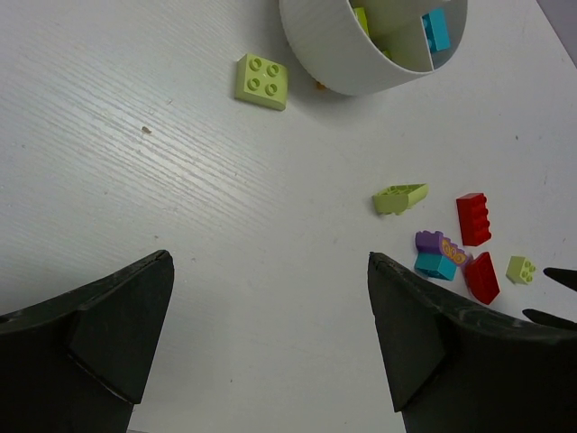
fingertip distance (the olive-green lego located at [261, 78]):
19 centimetres
